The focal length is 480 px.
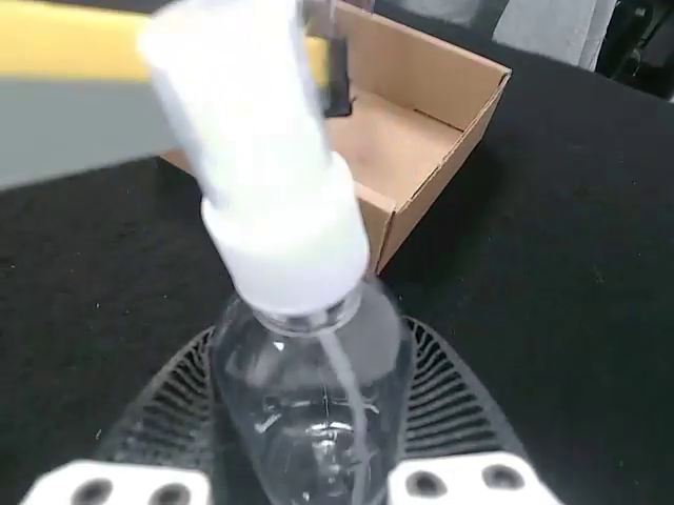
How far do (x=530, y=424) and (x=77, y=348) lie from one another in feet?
0.641

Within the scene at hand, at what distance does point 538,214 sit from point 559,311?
68 millimetres

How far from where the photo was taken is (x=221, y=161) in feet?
0.237

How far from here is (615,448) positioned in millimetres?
199

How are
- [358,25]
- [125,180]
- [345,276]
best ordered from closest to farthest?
[345,276] < [125,180] < [358,25]

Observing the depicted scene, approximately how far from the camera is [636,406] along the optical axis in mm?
211

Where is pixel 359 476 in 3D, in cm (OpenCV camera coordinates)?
(0.7, 5.2, 11.0)

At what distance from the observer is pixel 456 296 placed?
0.239 m

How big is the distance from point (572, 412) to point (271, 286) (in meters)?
0.180

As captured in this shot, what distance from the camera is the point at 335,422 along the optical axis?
10.4cm

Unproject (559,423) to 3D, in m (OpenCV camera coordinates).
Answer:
(0.097, 0.075, 0.203)

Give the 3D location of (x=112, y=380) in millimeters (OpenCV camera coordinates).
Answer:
(-91, 55, 199)

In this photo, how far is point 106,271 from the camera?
0.754ft

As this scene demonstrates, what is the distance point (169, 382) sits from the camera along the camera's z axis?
100mm

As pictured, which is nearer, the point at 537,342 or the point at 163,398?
the point at 163,398

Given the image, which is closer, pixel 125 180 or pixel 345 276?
pixel 345 276

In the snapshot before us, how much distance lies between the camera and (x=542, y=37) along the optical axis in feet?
1.914

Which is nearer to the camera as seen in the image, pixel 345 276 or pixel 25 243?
pixel 345 276

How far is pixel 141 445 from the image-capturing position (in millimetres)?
85

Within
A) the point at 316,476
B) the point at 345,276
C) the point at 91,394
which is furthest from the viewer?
the point at 91,394

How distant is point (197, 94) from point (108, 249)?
0.195 meters

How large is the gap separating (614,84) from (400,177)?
0.225 metres

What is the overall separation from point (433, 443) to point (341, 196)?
0.047 meters
